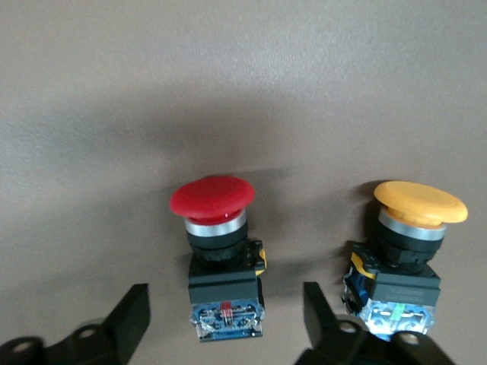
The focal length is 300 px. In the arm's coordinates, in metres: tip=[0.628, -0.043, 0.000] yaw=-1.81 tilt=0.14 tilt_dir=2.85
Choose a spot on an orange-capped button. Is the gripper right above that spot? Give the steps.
Orange-capped button: pixel (418, 205)
Spot straight below the gripper: (225, 290)
Error right in the picture ≈ 0.088 m
Error up in the picture ≈ 0.056 m
Picture right, in the arm's axes = (cos(yaw), sin(yaw)) = (cos(-1.81), sin(-1.81)) = (-0.237, -0.972)
Picture up, in the arm's axes = (-sin(yaw), cos(yaw)) = (0.972, -0.237)
Move = error right × picture right + error up × picture up = 0.088 × (-0.237, -0.972) + 0.056 × (0.972, -0.237) = (0.034, -0.099) m
Goal = tip + move = (0.628, -0.043) + (0.034, -0.099) = (0.662, -0.142) m
Distance to move = √(0.034² + (-0.099)²) = 0.105 m
Lined up (within 0.02 m)? 0.105 ≥ 0.02, so no
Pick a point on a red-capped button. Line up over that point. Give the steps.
Red-capped button: pixel (211, 200)
Spot straight below the gripper: (225, 290)
Error right in the picture ≈ -0.003 m
Error up in the picture ≈ 0.060 m
Picture right, in the arm's axes = (cos(yaw), sin(yaw)) = (cos(-1.81), sin(-1.81)) = (-0.237, -0.972)
Picture up, in the arm's axes = (-sin(yaw), cos(yaw)) = (0.972, -0.237)
Move = error right × picture right + error up × picture up = -0.003 × (-0.237, -0.972) + 0.060 × (0.972, -0.237) = (0.059, -0.011) m
Goal = tip + move = (0.628, -0.043) + (0.059, -0.011) = (0.687, -0.054) m
Distance to move = √(0.059² + (-0.011)²) = 0.060 m
Already lined up (within 0.02 m)? 0.060 ≥ 0.02, so no
